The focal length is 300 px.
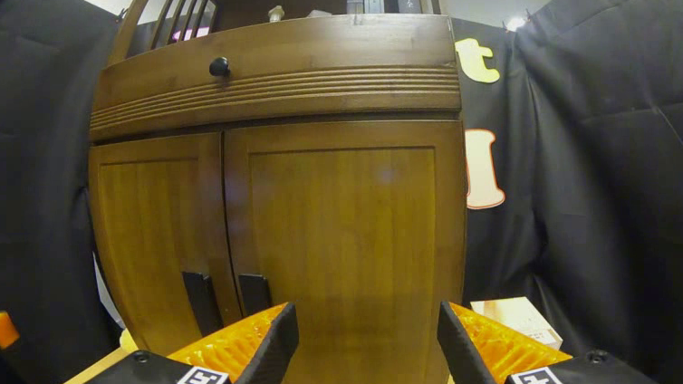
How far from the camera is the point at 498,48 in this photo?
3.183 ft

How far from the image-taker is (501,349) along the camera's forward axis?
0.086 m

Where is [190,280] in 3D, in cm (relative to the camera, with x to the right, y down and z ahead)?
(-17.7, 11.6, 29.2)

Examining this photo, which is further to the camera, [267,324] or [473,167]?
[473,167]

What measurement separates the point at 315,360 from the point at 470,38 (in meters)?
1.322

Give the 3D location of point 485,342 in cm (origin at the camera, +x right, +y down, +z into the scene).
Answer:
(5.7, 7.2, 9.4)

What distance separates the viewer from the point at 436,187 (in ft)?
0.943

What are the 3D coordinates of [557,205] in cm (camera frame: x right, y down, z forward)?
(72.9, 5.6, 78.8)

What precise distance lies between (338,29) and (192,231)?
32.2cm

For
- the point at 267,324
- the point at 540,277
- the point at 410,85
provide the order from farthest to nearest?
the point at 540,277, the point at 410,85, the point at 267,324

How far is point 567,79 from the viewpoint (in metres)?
0.677

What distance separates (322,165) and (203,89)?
0.612 feet

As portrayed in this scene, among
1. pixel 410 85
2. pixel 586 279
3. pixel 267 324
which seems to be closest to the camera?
pixel 267 324

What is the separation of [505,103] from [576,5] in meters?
0.554

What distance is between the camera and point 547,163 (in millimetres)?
834

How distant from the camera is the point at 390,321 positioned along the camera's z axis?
30.8 centimetres

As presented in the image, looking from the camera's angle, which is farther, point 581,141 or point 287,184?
point 581,141

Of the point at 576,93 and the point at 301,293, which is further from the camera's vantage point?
the point at 576,93

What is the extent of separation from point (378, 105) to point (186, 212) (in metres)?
0.263

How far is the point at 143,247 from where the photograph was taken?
33.1 cm

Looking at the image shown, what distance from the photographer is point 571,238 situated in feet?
2.364

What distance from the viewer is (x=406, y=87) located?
28.2 centimetres

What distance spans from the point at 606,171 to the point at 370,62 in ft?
2.610
